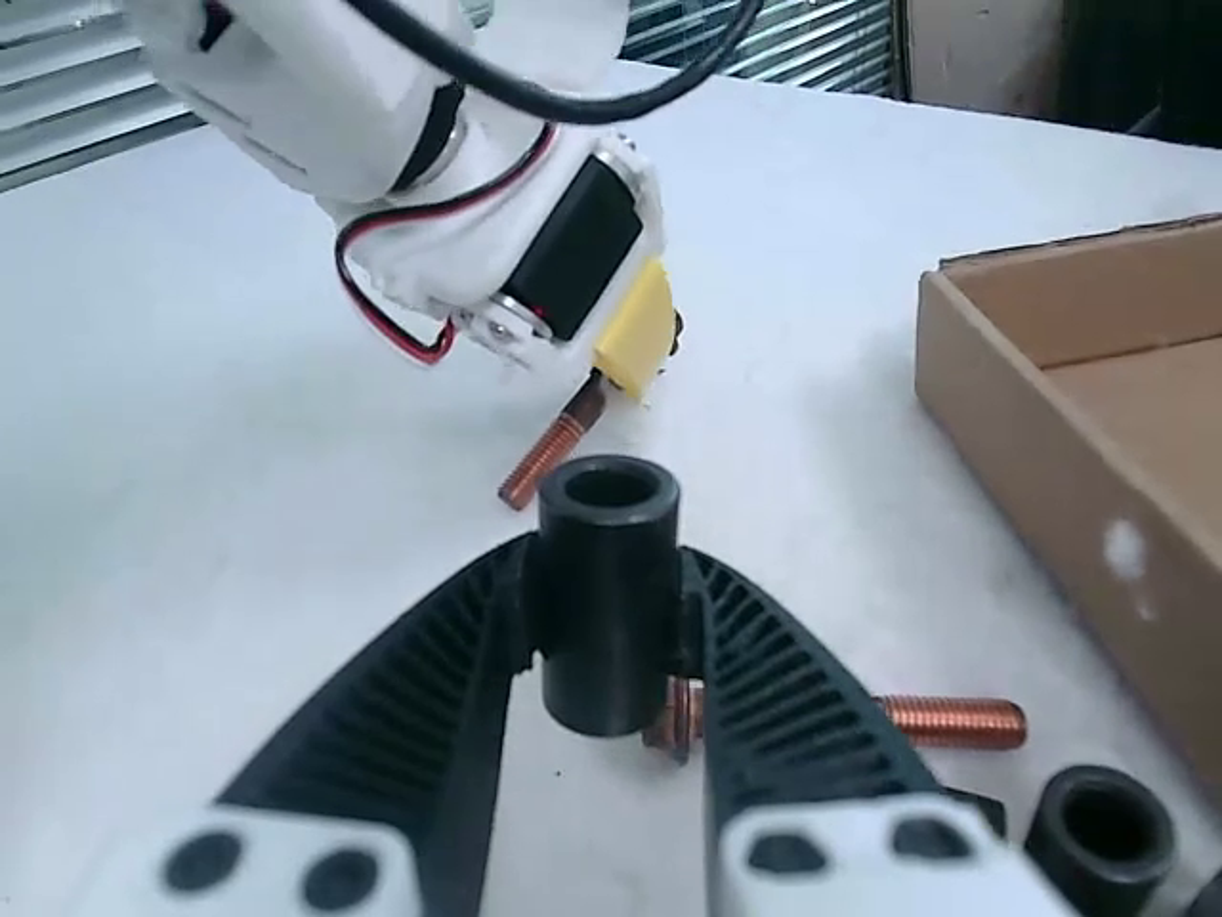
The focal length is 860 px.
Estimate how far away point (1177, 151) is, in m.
0.39
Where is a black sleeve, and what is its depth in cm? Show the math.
Pixel: (611, 585)
Edge pixels: (608, 736), (612, 455)
Size in pixels = √((612 - 608)² + (736 - 455)²) = 281 px
Physical size ≈ 4.1 cm
Depth = focal length · physical size / size in pixels = 860 · 4.1 / 281 = 12.5 cm
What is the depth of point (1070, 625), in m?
0.19
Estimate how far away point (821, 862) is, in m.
0.07
